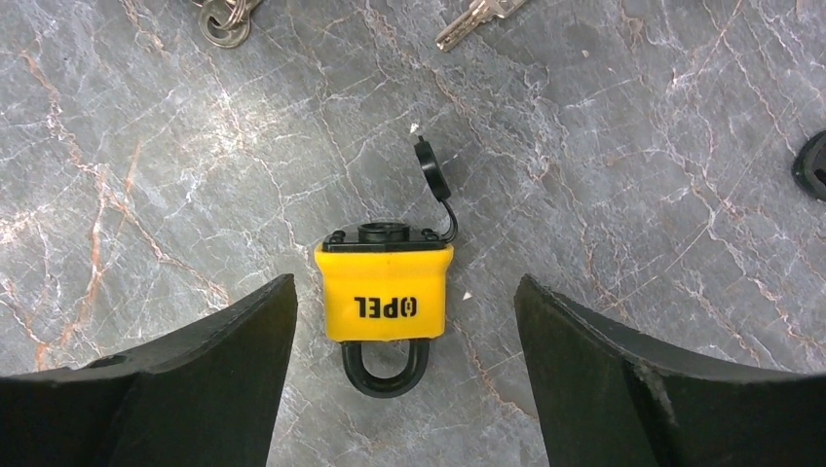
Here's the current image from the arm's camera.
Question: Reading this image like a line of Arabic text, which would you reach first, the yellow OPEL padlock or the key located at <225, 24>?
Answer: the yellow OPEL padlock

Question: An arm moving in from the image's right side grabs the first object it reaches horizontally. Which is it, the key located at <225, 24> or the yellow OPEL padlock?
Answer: the yellow OPEL padlock

